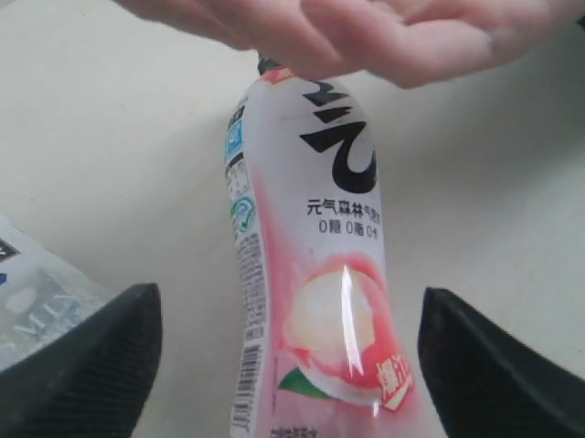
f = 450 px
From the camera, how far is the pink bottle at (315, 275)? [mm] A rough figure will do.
150 mm
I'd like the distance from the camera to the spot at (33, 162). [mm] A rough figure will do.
248 mm
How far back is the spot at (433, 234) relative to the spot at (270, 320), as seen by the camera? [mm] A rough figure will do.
69 mm
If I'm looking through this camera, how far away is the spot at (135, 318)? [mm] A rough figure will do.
100 mm
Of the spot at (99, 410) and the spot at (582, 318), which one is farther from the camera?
the spot at (582, 318)
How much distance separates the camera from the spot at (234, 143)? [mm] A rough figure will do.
184 mm
